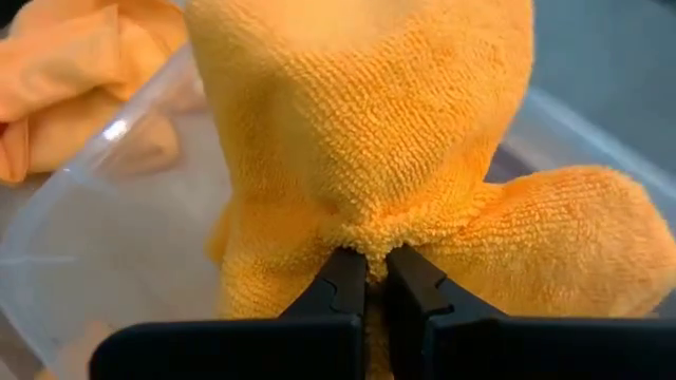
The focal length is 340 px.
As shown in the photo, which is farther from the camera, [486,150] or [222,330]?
[486,150]

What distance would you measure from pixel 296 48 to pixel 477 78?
54 mm

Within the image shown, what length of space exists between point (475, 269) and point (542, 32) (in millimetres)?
275

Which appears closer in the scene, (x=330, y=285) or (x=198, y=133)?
(x=330, y=285)

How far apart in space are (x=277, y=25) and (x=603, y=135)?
0.28m

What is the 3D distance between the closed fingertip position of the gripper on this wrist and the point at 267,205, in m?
0.04

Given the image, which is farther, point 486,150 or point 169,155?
point 169,155

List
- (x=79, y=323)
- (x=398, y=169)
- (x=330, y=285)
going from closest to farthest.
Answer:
(x=330, y=285) → (x=398, y=169) → (x=79, y=323)

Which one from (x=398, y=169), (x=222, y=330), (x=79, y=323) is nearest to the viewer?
(x=222, y=330)

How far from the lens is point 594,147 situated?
26.6 cm

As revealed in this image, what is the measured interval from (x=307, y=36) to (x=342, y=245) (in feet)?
0.19

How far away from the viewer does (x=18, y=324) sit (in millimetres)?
266

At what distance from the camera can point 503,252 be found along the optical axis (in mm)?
101

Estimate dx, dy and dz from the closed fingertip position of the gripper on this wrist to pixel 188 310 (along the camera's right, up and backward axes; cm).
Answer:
(-13.1, -7.4, -15.2)

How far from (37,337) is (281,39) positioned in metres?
0.32

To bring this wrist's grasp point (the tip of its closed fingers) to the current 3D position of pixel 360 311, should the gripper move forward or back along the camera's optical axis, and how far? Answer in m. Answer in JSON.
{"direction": "back", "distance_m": 0.049}

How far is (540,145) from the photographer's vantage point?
10.56 inches

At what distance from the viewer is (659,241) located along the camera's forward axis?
0.347ft

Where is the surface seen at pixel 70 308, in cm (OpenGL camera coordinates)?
(-21.6, -9.3, -26.6)

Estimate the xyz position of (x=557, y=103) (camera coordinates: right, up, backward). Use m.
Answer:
(0.171, 0.070, -0.274)

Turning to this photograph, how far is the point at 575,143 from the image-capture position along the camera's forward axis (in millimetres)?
267

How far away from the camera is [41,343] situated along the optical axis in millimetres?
262

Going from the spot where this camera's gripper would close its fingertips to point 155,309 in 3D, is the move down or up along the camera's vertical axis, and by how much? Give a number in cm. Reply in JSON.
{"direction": "down", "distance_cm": 7.3}

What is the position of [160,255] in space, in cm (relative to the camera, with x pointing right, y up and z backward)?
(-14.7, -5.2, -27.1)

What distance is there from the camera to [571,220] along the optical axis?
10.2 centimetres

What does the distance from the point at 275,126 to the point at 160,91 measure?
0.786 feet

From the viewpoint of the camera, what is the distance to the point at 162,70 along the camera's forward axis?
0.29 metres
